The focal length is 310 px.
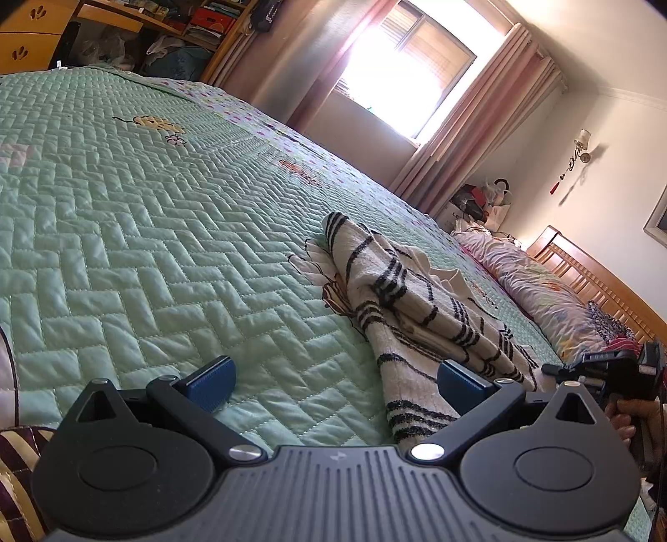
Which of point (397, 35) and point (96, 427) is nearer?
point (96, 427)

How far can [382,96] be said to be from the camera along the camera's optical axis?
223.5 centimetres

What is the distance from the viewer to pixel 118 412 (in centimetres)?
6.4

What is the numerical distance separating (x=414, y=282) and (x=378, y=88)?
251.1 centimetres

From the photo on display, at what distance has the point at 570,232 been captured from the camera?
1.66 meters

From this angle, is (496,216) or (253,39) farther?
(496,216)

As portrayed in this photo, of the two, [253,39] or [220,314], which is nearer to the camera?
[220,314]

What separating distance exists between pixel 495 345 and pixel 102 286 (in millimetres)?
363

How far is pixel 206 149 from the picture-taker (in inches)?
14.90

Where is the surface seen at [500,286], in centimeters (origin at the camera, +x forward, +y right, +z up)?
(130.8, 74.6, 0.4)

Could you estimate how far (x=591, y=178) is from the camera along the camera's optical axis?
1.63 meters

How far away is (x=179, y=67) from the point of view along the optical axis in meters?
1.40

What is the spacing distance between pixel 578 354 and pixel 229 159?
45.11 inches

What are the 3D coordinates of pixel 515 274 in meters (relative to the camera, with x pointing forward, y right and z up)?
(1.269, 0.811, 0.056)

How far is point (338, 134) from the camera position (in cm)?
216.9

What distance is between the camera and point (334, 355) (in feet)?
0.67

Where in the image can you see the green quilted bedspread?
(146, 250)

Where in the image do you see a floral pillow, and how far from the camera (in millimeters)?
(542, 292), 1108 millimeters

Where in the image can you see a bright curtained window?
(400, 71)

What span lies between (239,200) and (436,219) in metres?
2.31

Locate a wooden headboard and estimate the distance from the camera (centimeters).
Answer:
(605, 284), 124.7 centimeters
